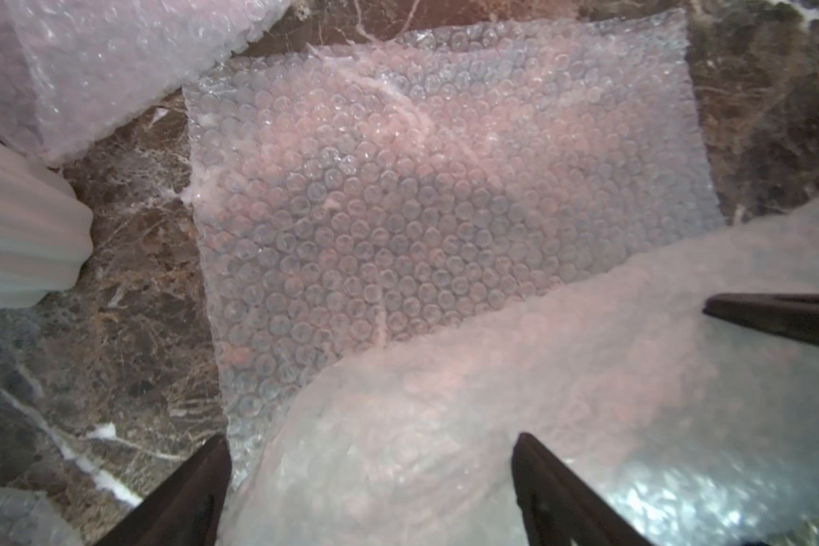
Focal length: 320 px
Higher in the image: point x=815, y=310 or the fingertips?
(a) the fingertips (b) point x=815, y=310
b
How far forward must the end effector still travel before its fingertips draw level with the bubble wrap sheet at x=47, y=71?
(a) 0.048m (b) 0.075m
b
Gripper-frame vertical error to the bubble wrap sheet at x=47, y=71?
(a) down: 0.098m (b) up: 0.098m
b
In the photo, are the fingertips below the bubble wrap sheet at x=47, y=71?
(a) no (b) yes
b
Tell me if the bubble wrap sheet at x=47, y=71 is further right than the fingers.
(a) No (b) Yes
a
